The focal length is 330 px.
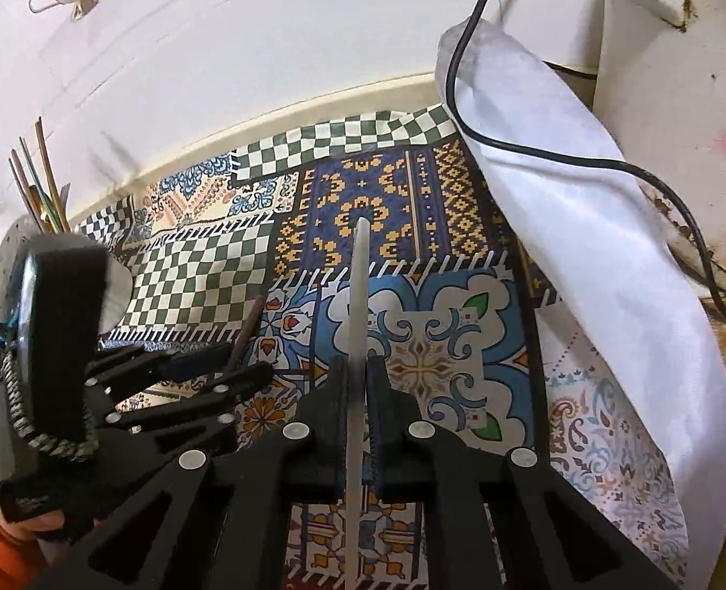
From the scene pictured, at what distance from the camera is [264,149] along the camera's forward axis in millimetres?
300

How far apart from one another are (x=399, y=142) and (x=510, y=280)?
16.1 cm

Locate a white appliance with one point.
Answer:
(691, 109)

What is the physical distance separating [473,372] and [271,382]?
0.127 meters

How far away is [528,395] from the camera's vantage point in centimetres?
16.4

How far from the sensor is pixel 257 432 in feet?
0.632

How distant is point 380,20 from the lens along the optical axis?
0.204 meters

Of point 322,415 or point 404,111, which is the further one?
point 404,111

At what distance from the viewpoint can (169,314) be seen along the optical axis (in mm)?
258

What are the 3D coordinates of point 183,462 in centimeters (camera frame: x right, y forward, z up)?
(-4.1, 6.1, -4.0)

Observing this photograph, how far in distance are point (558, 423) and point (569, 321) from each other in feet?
0.196

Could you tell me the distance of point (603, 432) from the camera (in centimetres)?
13.4

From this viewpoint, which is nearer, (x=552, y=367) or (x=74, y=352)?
(x=74, y=352)

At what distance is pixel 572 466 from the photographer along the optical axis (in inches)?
5.35

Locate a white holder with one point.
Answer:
(3, 264)

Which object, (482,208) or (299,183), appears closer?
(482,208)

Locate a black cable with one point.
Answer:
(600, 162)

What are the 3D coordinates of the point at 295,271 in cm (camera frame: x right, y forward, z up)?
(-5.0, 24.0, 1.8)

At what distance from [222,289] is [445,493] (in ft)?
0.787

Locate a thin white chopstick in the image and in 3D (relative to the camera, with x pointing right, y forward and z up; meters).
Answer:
[359, 274], at (-0.002, 0.138, 0.008)

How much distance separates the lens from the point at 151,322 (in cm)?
26.0

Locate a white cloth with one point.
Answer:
[574,232]
